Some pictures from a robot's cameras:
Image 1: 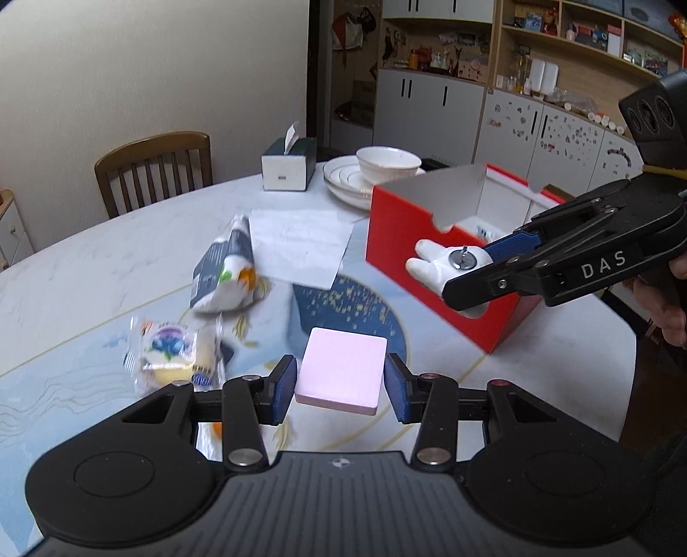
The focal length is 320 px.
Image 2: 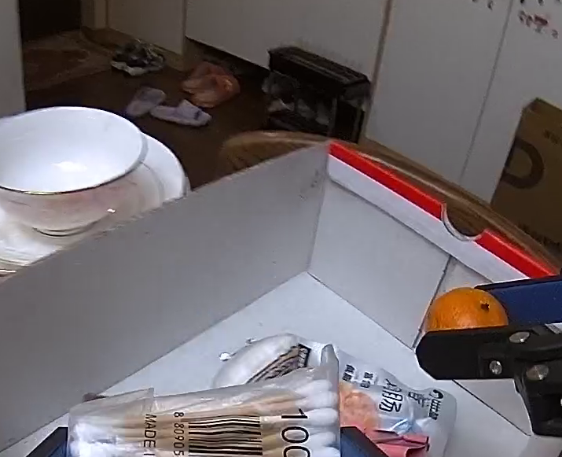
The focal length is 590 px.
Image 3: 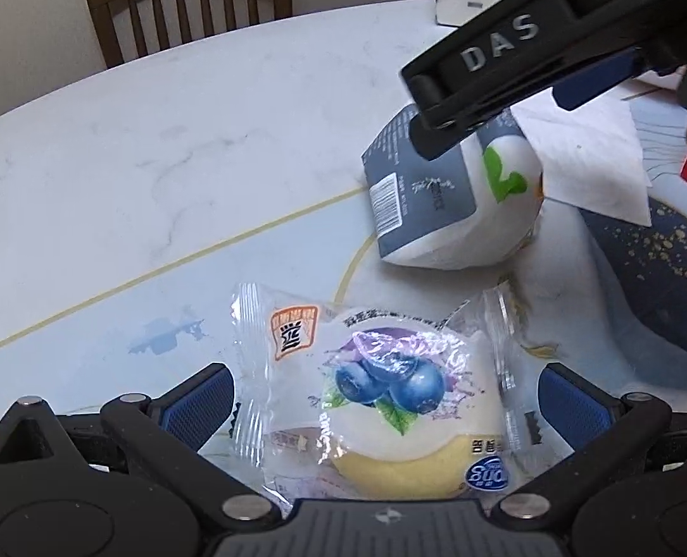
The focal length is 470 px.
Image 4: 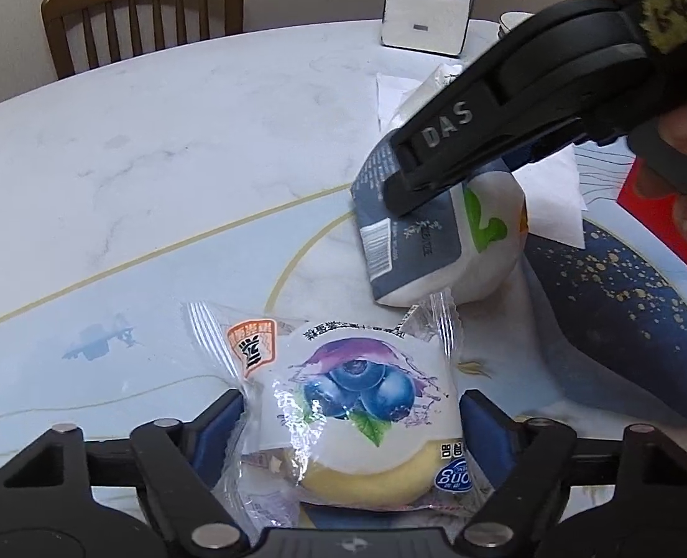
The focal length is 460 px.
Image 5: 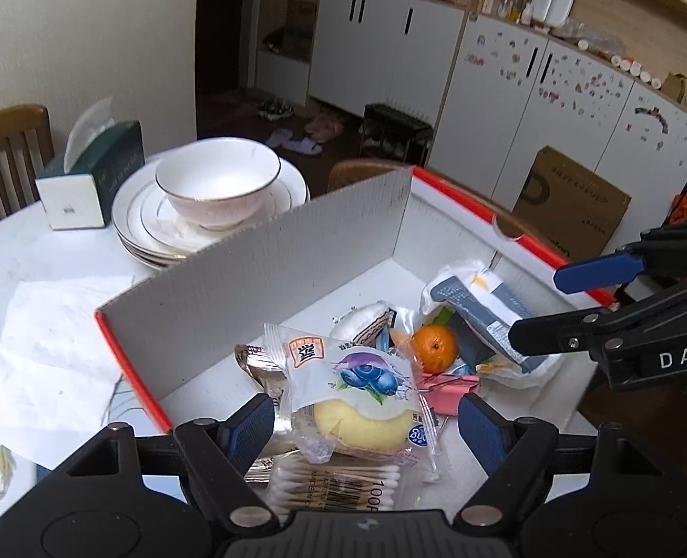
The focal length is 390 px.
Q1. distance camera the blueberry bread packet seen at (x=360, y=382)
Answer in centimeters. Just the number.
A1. 19.8

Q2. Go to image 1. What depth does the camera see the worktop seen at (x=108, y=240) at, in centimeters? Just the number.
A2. 45.4

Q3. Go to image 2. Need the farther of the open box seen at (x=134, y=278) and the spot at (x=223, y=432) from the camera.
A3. open box seen at (x=134, y=278)

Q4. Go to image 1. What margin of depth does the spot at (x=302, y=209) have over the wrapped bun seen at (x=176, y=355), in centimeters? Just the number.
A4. 29.6

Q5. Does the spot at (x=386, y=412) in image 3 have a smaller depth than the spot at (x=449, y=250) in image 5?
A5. yes

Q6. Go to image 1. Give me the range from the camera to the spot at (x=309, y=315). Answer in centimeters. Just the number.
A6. 34.9

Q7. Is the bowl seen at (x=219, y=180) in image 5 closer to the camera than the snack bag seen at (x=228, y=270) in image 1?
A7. no

